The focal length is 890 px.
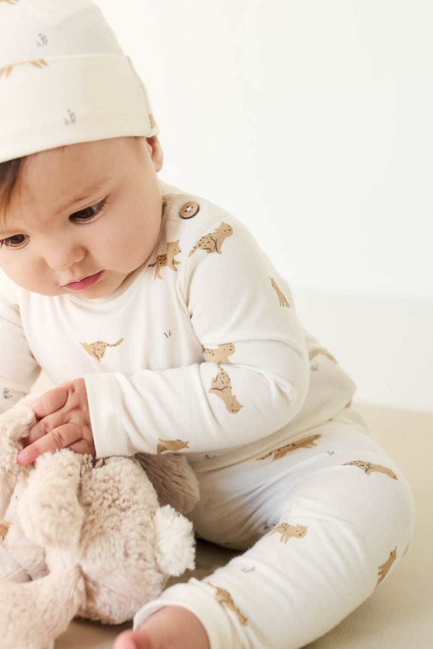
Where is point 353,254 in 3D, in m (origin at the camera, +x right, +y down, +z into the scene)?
(0.38, -0.19, 2.48)

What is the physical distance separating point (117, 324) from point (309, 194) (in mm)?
1781

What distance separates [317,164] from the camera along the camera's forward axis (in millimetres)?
2499

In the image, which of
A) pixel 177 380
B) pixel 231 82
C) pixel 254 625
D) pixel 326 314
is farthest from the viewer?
pixel 231 82

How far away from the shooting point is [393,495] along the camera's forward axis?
29.4 inches

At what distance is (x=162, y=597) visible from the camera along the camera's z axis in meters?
0.63

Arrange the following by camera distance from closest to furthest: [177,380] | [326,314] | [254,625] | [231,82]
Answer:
[254,625] → [177,380] → [326,314] → [231,82]

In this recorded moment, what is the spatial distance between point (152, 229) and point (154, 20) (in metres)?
2.08

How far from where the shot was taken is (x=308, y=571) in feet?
2.21

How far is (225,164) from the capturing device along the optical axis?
2630mm

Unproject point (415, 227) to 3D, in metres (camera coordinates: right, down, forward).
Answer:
(0.53, -0.26, 2.39)

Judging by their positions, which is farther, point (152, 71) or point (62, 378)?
point (152, 71)

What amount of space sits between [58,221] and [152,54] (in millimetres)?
2124

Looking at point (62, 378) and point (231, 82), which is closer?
point (62, 378)

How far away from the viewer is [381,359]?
1.76 meters

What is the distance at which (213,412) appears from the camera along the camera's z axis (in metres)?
0.75

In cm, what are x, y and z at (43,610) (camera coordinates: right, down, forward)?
(-13, 21, 65)

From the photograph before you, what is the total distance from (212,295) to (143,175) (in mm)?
118

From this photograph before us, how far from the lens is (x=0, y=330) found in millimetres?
894

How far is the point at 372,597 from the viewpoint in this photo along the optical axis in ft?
2.54

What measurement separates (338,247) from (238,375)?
1.79m

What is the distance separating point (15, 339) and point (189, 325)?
0.66 ft

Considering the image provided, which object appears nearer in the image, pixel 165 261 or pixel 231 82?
pixel 165 261
